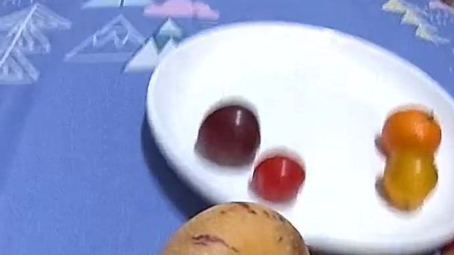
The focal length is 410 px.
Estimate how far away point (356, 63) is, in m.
0.372
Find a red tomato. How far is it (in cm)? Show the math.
Pixel: (280, 175)
Opposite edges: (255, 167), (299, 189)
Span in the image = √((299 - 255)² + (189 - 167)²) = 49 px
Actual span ≈ 2.9 cm
Depth = focal length × actual span / span in the image = 410 × 2.9 / 49 = 24.3 cm
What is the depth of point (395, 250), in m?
0.199
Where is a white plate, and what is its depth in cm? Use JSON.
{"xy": [324, 90], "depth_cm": 35.4}
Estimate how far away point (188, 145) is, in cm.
26.8
